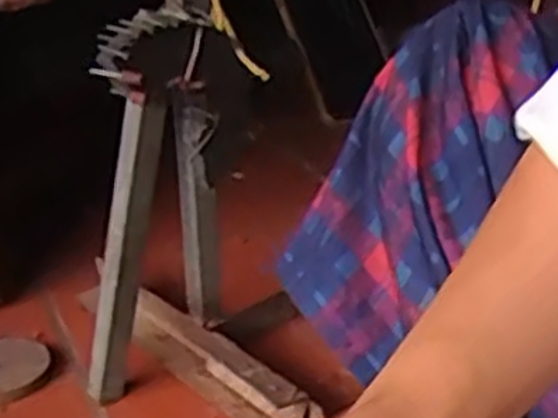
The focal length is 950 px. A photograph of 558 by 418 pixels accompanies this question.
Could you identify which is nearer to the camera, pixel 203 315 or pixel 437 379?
pixel 437 379

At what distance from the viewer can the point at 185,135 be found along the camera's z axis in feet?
2.615

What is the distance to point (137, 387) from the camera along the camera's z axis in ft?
2.881

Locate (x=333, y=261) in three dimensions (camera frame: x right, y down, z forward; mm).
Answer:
(34, 33, 591)

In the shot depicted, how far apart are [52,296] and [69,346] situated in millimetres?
94

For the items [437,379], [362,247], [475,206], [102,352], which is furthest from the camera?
[102,352]

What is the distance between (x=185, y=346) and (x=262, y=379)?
0.130 metres

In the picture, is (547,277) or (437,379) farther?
(547,277)

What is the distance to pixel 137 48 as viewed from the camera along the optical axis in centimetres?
69.8

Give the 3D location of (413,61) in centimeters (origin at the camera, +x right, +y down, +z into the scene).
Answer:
(8.2, -9.0, 58.2)

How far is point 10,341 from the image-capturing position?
937 millimetres

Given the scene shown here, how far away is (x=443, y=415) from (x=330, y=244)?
31.9 cm

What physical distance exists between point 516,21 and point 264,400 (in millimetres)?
378

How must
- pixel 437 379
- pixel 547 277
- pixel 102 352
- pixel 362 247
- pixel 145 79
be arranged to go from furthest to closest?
pixel 102 352, pixel 145 79, pixel 362 247, pixel 547 277, pixel 437 379

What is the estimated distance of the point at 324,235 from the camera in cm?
59.7

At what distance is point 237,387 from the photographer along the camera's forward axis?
823 mm

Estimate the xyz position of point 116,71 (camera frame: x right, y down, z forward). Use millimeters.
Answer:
(-120, -101, 710)

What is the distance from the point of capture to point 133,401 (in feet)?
2.770

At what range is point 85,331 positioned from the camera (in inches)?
37.87

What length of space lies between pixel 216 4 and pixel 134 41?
23.5cm

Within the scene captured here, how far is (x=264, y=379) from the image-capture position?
771 mm

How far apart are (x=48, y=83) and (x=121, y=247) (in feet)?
1.256

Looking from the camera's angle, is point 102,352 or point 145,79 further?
point 102,352
